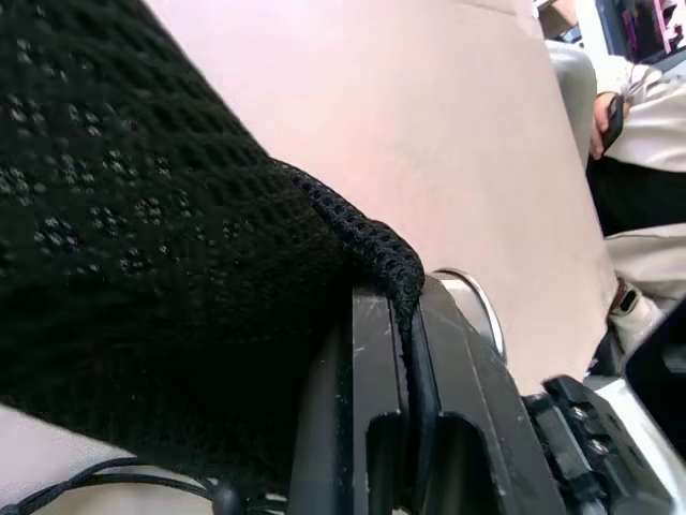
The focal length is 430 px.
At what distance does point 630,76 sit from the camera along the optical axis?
947mm

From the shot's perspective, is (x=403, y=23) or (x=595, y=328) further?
(x=595, y=328)

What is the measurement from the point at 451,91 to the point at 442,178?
3.19 inches

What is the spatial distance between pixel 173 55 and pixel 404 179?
19.9cm

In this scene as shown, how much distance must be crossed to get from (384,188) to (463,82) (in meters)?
0.161

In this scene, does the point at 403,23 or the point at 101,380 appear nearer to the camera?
the point at 101,380

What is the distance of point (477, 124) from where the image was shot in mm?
340

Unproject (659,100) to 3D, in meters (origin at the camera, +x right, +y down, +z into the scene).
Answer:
(0.682, -0.344, 0.899)

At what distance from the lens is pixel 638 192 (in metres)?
0.914

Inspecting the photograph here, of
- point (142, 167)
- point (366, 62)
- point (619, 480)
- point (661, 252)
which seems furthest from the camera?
point (661, 252)

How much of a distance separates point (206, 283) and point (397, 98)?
0.751ft

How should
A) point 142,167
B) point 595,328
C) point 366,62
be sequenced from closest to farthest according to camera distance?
point 142,167
point 366,62
point 595,328

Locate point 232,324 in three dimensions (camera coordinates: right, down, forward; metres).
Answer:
(-0.018, 0.010, 0.068)

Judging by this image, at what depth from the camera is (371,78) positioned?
24.4cm

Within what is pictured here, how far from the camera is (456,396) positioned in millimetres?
59

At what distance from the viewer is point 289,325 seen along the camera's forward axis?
7.2 cm

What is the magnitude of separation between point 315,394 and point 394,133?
216 mm

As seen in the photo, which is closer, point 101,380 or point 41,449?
point 101,380

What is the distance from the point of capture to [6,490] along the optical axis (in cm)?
10.2

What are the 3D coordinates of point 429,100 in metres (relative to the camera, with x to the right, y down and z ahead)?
(0.059, -0.110, 0.290)

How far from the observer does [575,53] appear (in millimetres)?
646

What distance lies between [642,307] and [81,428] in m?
0.918

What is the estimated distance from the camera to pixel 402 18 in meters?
0.281
